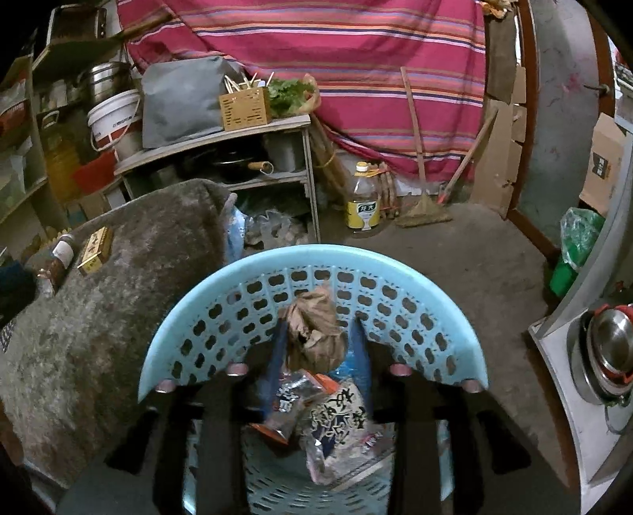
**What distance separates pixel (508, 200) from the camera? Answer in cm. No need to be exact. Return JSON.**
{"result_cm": 109}

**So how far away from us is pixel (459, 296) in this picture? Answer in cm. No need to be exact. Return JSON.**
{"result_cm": 80}

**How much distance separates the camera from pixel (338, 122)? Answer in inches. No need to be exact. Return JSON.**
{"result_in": 41}

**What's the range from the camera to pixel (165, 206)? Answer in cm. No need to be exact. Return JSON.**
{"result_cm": 38}

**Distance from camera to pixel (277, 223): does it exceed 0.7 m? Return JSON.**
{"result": true}

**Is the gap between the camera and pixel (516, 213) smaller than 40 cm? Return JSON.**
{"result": false}

